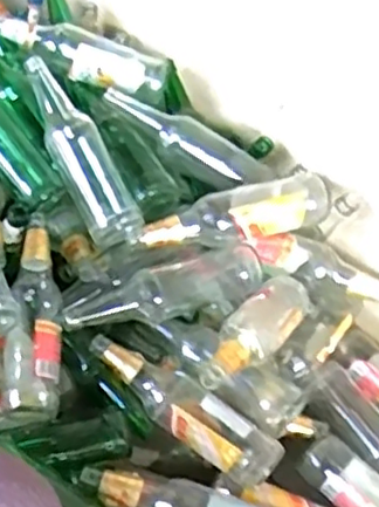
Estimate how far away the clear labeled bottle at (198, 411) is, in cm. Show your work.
Opposite edges: (90, 343), (270, 473)
Actual size ≈ 28.1 cm
Size in the image = sqrt((270 - 90)^2 + (473 - 343)^2) = 222 px
Focal length ≈ 750 px
Depth = focal length * actual size / size in the image = 750 * 28.1 / 222 = 94.9 cm
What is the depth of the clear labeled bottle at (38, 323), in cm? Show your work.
Opposite edges: (37, 222), (32, 420)
Actual size ≈ 25.0 cm
Size in the image = sqrt((37 - 32)^2 + (420 - 222)^2) = 198 px
Depth = focal length * actual size / size in the image = 750 * 25.0 / 198 = 94.7 cm
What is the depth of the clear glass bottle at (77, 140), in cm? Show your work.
Opposite edges: (29, 56), (127, 242)
Actual size ≈ 28.0 cm
Size in the image = sqrt((127 - 29)^2 + (242 - 56)^2) = 210 px
Depth = focal length * actual size / size in the image = 750 * 28.0 / 210 = 100.0 cm
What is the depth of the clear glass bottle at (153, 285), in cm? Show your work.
Opposite edges: (64, 323), (263, 270)
Actual size ≈ 27.0 cm
Size in the image = sqrt((263 - 64)^2 + (323 - 270)^2) = 206 px
Depth = focal length * actual size / size in the image = 750 * 27.0 / 206 = 98.3 cm
